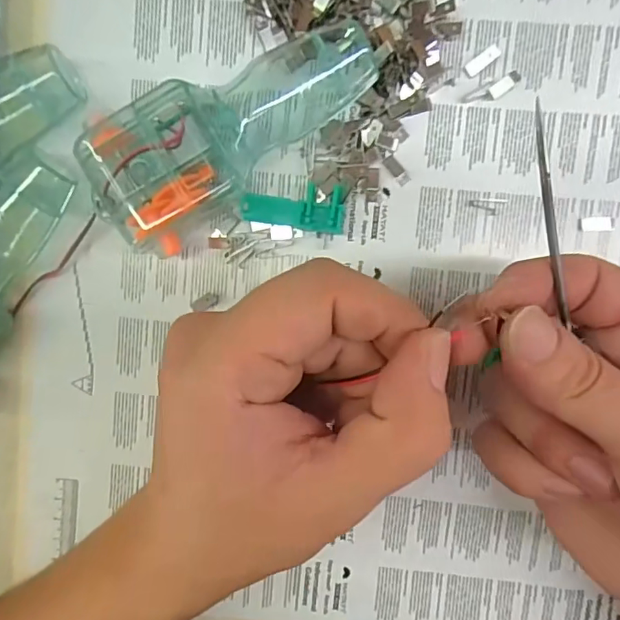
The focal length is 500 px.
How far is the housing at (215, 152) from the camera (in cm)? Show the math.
Opposite edges: (111, 223), (355, 21)
Physical size ≈ 13.2 cm
Apparent size = √((355 − 111)² + (223 − 21)²) = 317 px
Depth = focal length × physical size ÷ apparent size = 500 × 13.2 ÷ 317 = 20.8 cm
